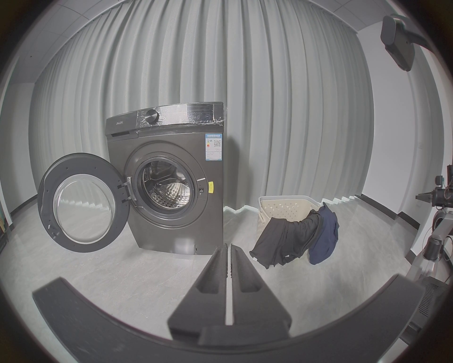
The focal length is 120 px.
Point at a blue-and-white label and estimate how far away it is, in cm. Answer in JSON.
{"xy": [213, 140], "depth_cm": 48.2}
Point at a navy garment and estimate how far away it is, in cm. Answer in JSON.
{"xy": [321, 248], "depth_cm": 51.9}
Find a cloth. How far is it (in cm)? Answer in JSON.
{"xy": [283, 241], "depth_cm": 50.6}
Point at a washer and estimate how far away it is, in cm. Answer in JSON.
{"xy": [161, 182], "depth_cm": 85.6}
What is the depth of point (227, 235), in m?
0.918
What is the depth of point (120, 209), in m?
0.483
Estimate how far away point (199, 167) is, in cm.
52.2
